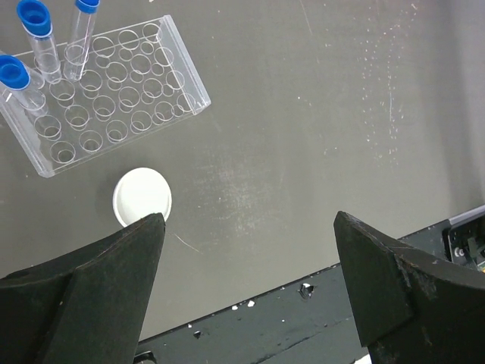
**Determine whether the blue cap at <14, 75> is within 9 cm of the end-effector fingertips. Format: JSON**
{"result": false}

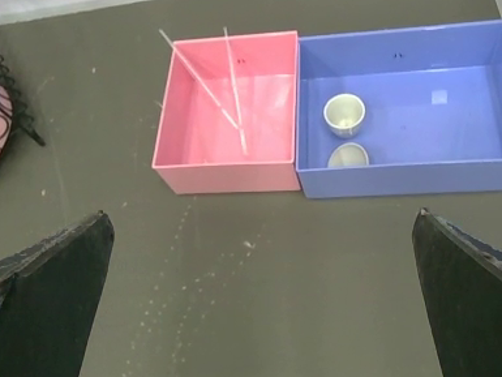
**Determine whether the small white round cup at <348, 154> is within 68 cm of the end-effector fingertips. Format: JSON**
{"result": true}

